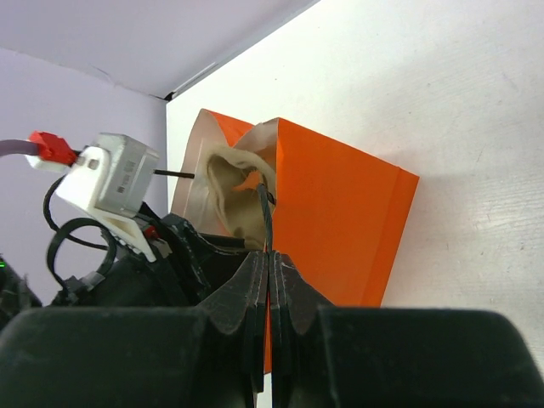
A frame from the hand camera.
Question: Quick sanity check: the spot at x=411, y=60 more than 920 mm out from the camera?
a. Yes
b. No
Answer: b. No

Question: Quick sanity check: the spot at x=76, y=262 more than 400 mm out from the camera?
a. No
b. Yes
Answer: b. Yes

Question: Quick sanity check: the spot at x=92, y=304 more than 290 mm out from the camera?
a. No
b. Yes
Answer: a. No

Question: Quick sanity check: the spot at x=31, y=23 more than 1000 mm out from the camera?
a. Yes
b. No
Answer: b. No

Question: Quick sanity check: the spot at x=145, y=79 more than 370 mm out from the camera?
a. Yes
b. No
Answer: a. Yes

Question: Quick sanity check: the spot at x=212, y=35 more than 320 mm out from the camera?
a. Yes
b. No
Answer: a. Yes

